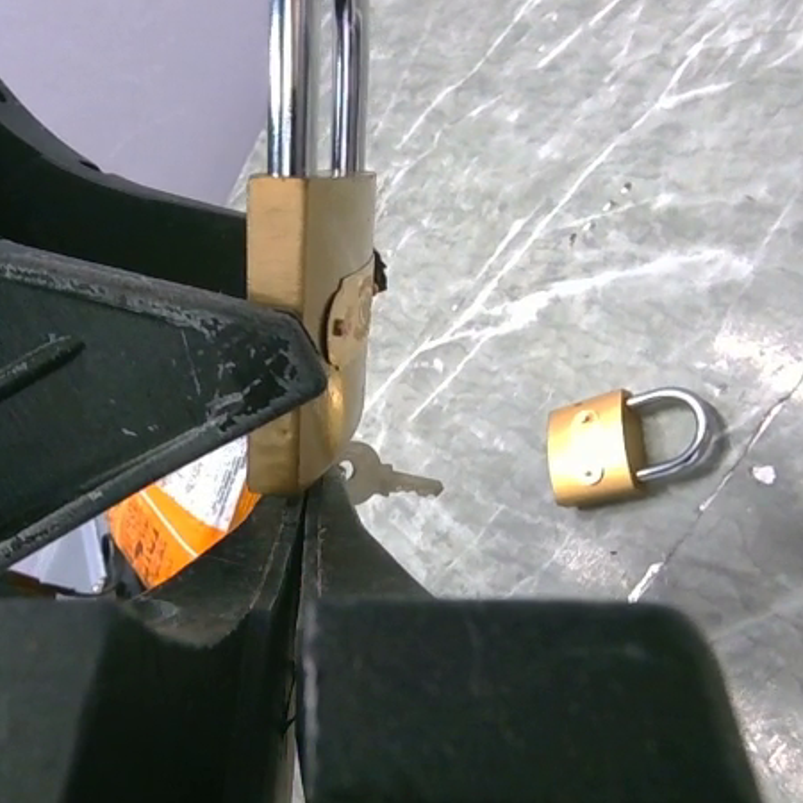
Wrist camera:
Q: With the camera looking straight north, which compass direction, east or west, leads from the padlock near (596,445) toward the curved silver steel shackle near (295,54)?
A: west
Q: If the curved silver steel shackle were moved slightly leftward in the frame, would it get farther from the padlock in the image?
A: yes
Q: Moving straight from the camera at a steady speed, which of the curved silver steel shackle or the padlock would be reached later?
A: the padlock
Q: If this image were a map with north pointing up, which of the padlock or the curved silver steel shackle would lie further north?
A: the curved silver steel shackle
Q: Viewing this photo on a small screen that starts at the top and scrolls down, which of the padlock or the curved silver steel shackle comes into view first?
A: the curved silver steel shackle
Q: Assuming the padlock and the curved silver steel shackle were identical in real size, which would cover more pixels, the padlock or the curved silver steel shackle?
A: the curved silver steel shackle
